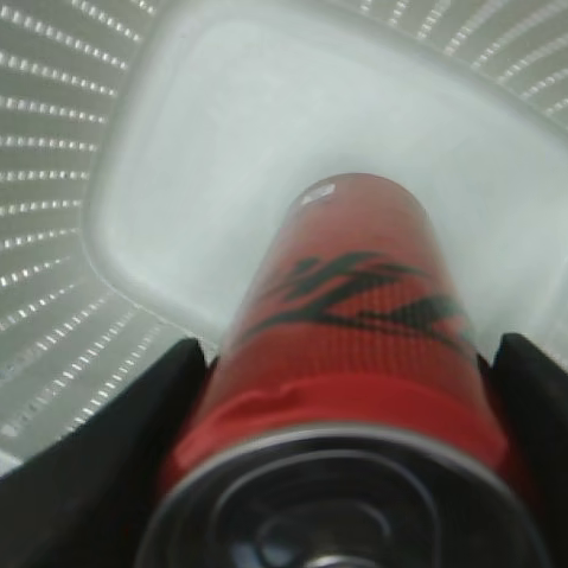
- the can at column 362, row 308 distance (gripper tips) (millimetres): 37
